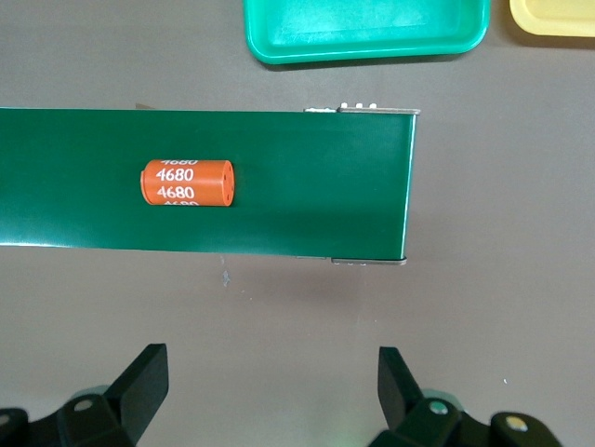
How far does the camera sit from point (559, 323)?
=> 46.9 cm
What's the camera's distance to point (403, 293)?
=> 46.9 cm
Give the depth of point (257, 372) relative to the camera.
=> 51.0 cm
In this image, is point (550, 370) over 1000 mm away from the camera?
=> nope
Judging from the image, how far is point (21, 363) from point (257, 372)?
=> 35.1 cm
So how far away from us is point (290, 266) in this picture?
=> 46.8 cm
